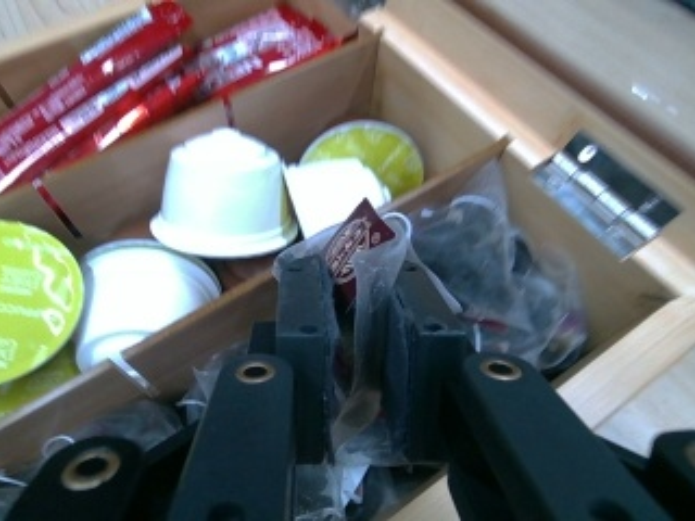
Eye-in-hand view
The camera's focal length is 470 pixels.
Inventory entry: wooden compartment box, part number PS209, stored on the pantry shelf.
**Question:** is the red sachets at 81,103 more distant from the lens than point 643,287
**Answer:** yep

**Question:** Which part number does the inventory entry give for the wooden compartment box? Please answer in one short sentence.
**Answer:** The part number given is PS209.

**Question:** Depth check: which is nearer the camera, point 137,255 or point 5,491?
**Answer:** point 5,491

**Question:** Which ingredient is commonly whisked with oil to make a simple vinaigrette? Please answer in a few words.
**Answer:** Vinegar, or sometimes lemon juice.

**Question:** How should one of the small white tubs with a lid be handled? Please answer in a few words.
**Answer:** Grip the sides gently, without crushing.

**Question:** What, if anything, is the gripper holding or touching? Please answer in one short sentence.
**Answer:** The gripper is holding a clear plastic packet with a dark red tag at its top.

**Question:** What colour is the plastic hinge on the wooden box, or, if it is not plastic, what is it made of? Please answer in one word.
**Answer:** Metal.

